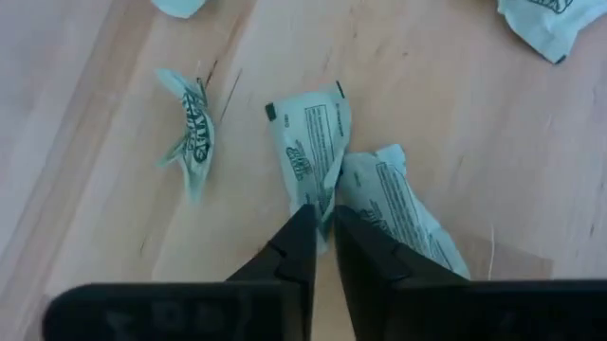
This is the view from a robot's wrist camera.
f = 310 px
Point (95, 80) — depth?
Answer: Point (95, 80) sits about 13.8 cm away.
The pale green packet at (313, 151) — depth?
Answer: The pale green packet at (313, 151) sits about 11.0 cm away.
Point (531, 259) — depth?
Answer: Point (531, 259) sits about 9.9 cm away.
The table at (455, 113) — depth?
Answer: The table at (455, 113) sits about 11.1 cm away.
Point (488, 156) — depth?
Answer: Point (488, 156) sits about 10.7 cm away.
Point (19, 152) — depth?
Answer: Point (19, 152) sits about 13.9 cm away.
